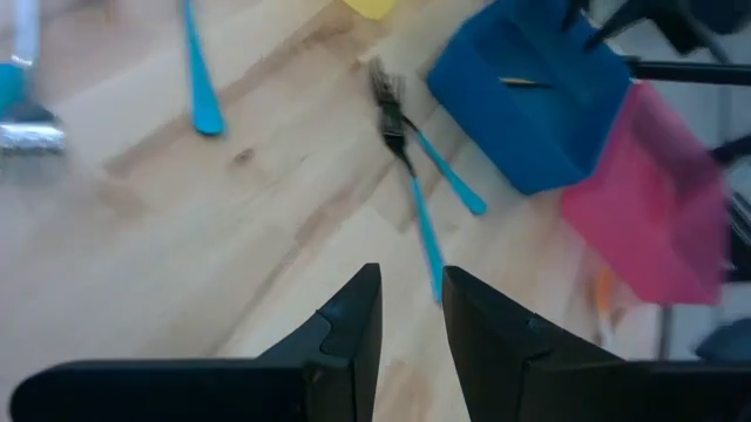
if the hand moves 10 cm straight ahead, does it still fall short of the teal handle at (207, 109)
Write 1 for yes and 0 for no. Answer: 1
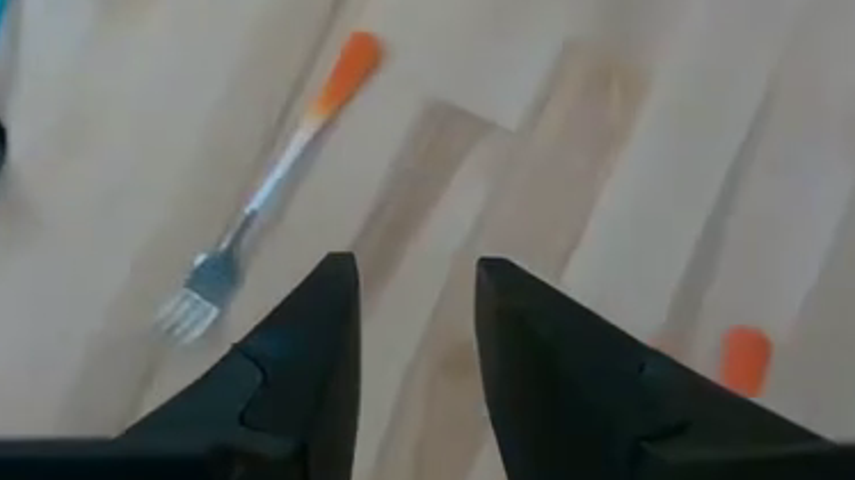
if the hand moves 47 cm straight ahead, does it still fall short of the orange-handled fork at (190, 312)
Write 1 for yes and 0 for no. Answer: 0
